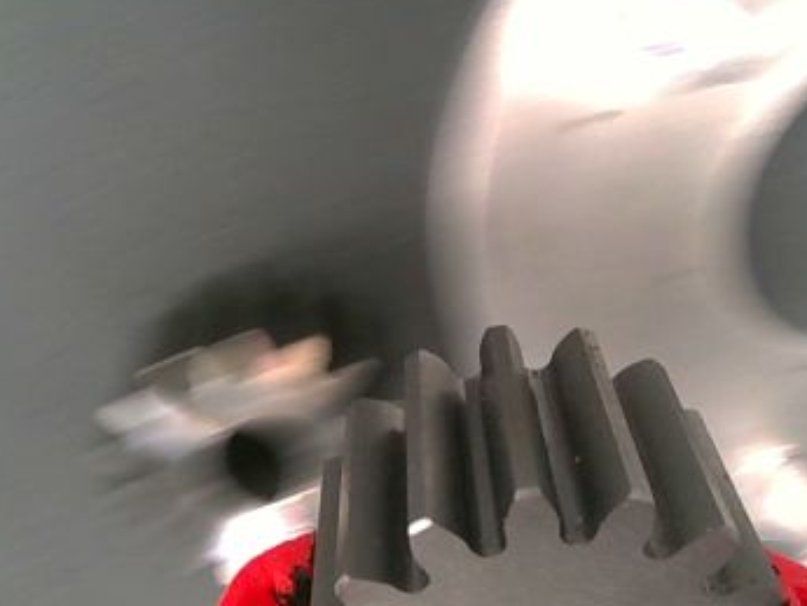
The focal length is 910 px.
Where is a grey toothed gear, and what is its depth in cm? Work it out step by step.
Pixel: (548, 583)
Edges: (316, 561), (766, 561)
Span in pixels = 766 - 316 = 450 px
Actual span ≈ 3.9 cm
Distance = focal length · actual span / span in pixels = 910 · 3.9 / 450 = 7.9 cm
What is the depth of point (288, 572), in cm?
8.3
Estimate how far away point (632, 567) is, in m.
0.07
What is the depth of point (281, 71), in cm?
13.0
